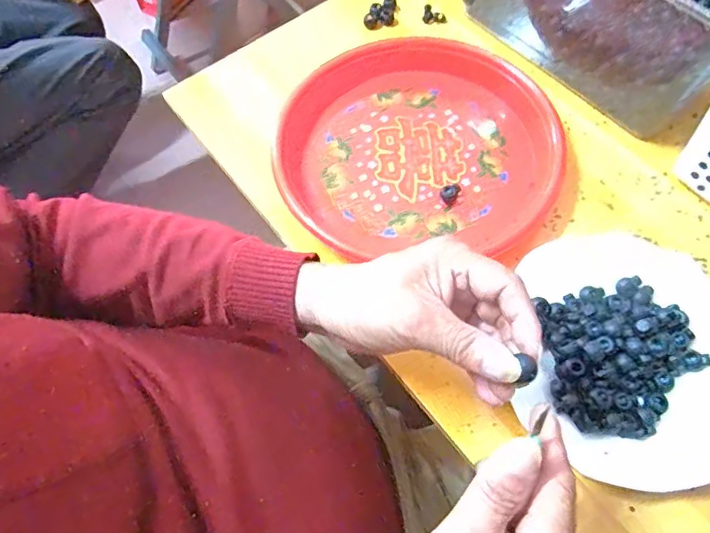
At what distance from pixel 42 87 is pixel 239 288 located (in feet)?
2.205

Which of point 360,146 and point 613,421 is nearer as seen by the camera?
point 613,421

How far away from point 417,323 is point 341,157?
9.83 inches

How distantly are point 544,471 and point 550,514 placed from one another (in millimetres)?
20

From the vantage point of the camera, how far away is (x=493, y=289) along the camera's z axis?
0.951ft

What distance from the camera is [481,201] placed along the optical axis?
46.5 cm

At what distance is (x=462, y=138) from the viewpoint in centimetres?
49.6

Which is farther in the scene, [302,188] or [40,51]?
[40,51]

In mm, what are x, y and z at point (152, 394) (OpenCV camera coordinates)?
(-103, 65, 267)

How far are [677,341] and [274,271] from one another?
0.975 feet

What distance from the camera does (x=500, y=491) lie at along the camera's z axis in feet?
0.812

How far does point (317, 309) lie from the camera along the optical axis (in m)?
0.314

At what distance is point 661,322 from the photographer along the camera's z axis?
38.3 cm

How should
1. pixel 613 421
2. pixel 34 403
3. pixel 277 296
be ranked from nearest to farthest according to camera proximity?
pixel 34 403, pixel 277 296, pixel 613 421

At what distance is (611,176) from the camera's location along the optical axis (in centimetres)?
47.3

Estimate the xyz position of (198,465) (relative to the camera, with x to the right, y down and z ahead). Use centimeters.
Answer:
(-8.1, 10.3, 27.0)

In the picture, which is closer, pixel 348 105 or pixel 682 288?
pixel 682 288

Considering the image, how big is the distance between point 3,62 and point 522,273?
0.784 metres

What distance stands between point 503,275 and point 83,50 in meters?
0.803

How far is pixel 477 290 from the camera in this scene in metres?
0.295

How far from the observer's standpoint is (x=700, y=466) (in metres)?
0.345

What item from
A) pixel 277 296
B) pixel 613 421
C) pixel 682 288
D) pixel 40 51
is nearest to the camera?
pixel 277 296

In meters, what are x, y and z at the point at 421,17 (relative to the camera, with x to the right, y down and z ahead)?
(0.074, -0.275, 0.577)
